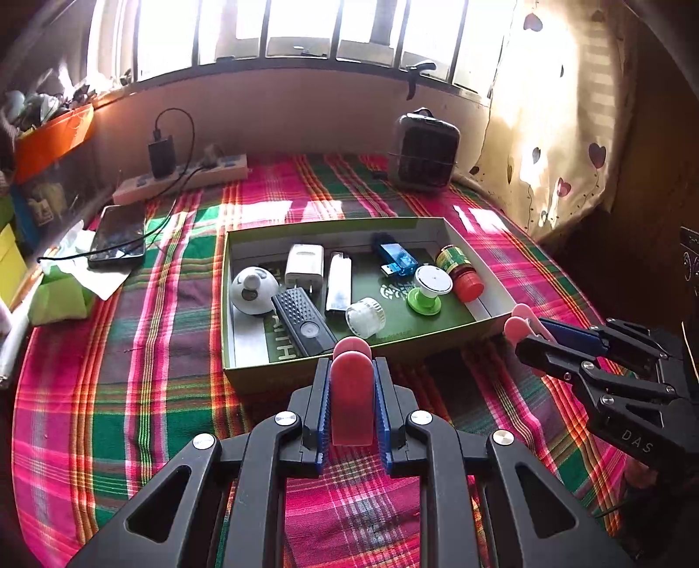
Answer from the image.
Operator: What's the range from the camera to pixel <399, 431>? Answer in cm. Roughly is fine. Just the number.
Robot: 8
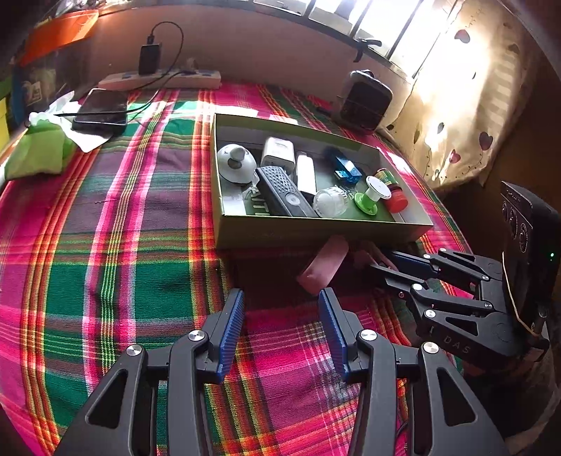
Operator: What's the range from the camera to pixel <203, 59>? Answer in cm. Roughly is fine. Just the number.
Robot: 36
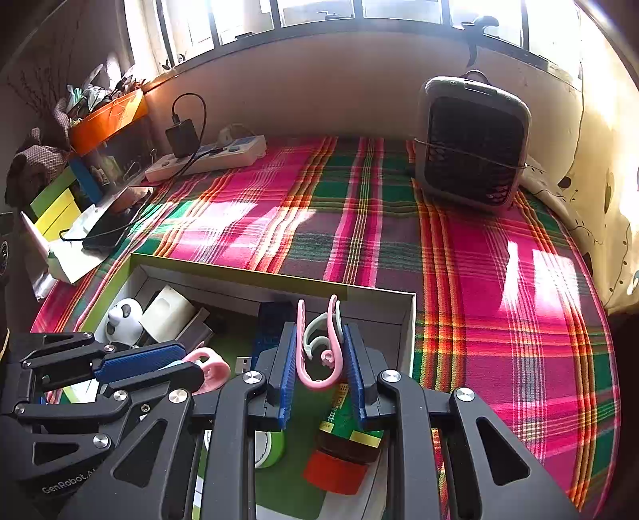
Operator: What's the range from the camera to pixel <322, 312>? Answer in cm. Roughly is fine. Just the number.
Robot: 15
